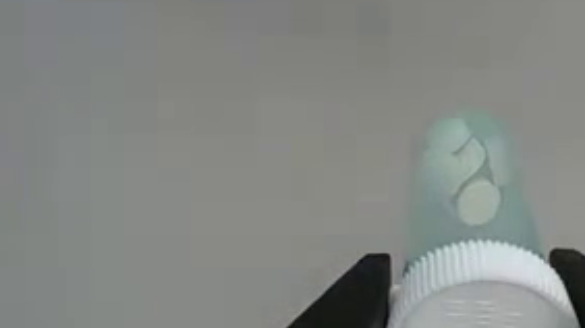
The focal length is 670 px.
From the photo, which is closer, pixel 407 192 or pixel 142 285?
pixel 407 192

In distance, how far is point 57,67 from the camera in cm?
19.2

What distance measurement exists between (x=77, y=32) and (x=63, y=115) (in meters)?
0.03

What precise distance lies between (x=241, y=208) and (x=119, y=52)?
53 millimetres

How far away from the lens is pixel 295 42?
17.6 centimetres

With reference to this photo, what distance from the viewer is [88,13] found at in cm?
18.4

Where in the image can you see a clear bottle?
(474,291)

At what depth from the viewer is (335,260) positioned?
0.20 metres

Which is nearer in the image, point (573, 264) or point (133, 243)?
point (573, 264)

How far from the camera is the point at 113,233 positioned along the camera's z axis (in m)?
0.21

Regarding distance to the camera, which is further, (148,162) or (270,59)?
(148,162)

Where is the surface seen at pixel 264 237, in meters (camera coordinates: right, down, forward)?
(-0.007, 0.022, 0.204)

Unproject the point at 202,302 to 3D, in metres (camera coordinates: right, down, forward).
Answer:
(-0.027, 0.043, 0.219)

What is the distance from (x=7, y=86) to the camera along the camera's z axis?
0.647 ft

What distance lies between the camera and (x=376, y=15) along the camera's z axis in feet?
0.55

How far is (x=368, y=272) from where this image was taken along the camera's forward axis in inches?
3.77

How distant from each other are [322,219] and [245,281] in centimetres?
3.4

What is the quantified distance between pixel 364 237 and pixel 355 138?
0.104 feet
